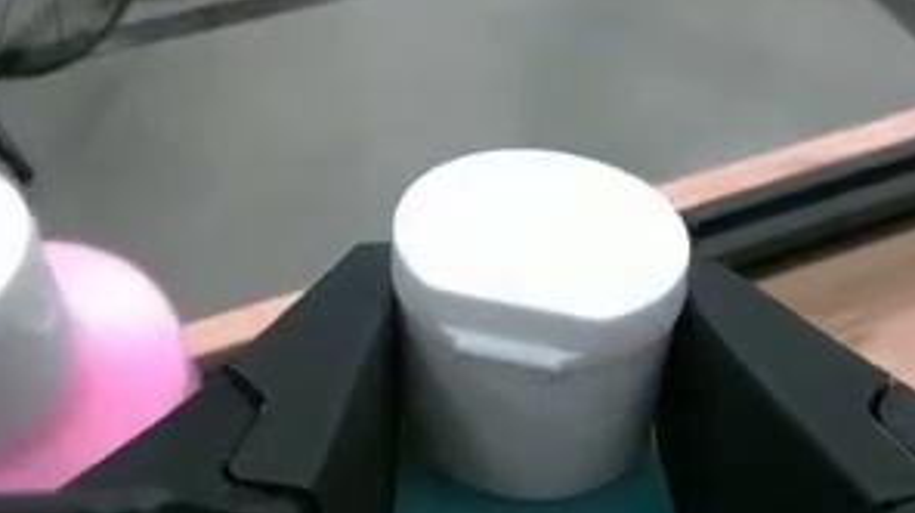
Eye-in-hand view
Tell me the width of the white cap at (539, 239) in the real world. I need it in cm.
around 2.3 cm
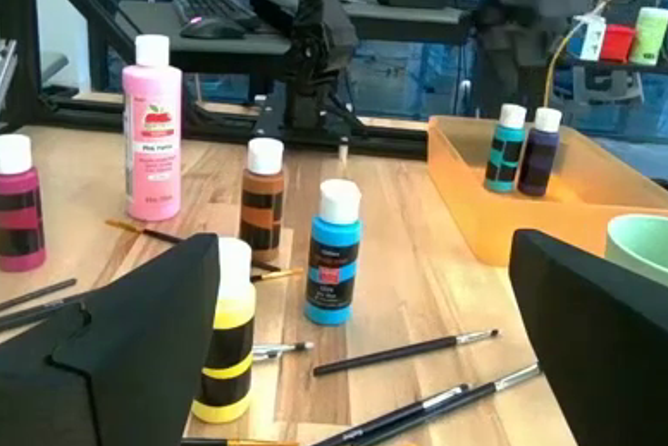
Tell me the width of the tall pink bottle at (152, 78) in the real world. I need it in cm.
around 4.6 cm
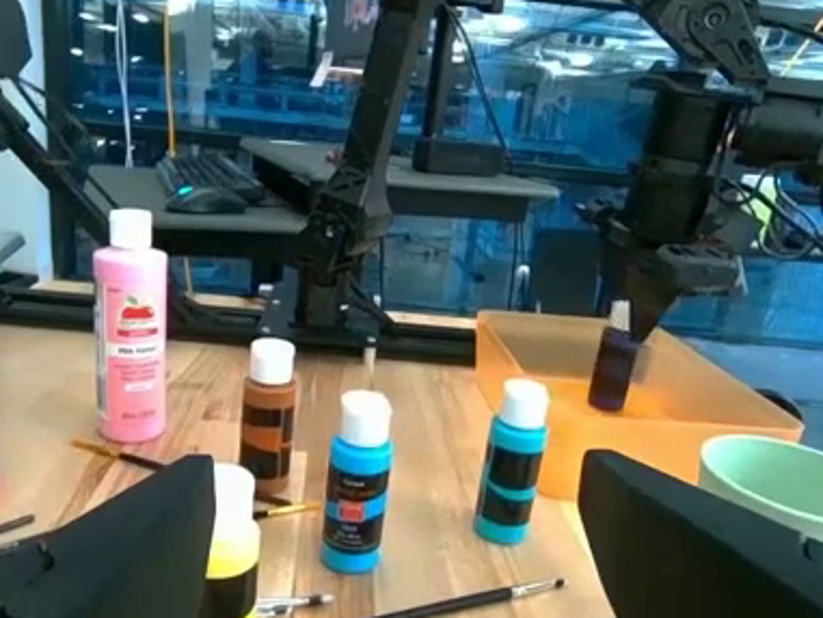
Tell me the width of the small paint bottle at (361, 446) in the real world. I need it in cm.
around 3.2 cm
